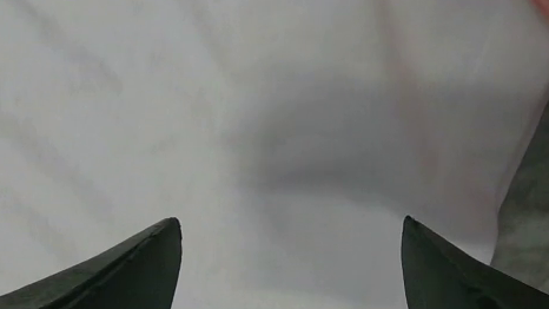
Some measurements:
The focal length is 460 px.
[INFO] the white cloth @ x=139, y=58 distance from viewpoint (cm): 16.6
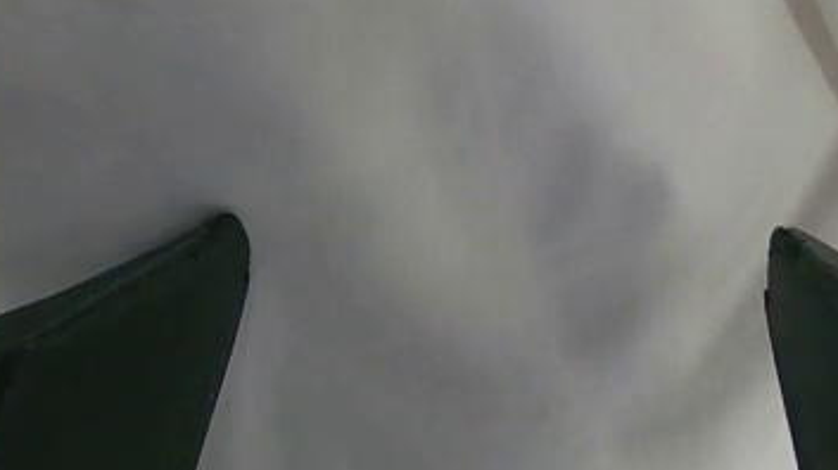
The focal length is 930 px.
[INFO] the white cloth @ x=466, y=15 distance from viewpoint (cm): 15.9
